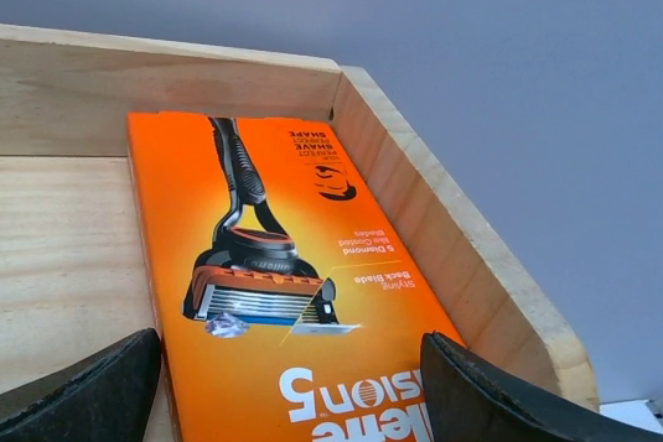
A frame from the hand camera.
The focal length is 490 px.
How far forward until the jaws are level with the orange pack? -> 0.014 m
